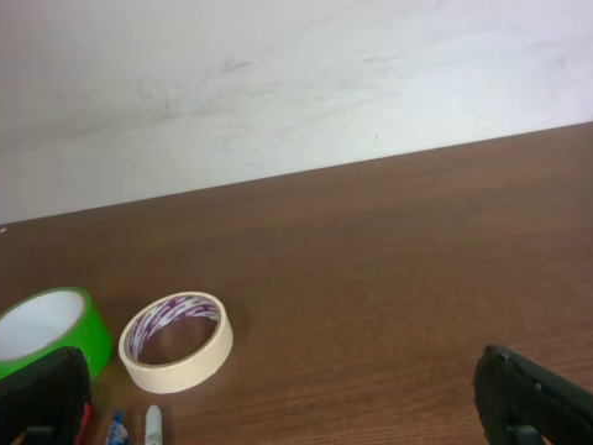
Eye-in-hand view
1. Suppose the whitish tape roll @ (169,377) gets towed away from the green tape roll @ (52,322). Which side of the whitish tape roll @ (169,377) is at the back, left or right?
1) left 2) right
1) left
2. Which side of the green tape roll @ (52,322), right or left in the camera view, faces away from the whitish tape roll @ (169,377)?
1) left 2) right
1) left
